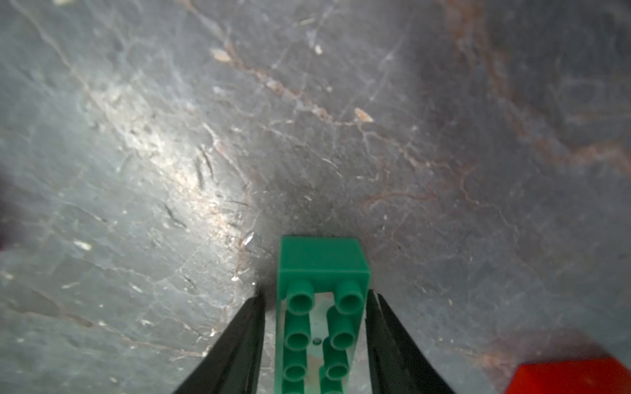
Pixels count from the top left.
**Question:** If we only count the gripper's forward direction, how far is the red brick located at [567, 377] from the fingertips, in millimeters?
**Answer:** 7 mm

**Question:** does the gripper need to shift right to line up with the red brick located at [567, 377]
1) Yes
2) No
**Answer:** 1

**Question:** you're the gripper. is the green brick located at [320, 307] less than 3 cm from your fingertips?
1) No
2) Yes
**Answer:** 2

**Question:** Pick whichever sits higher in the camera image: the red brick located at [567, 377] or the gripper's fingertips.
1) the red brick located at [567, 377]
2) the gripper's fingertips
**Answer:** 2

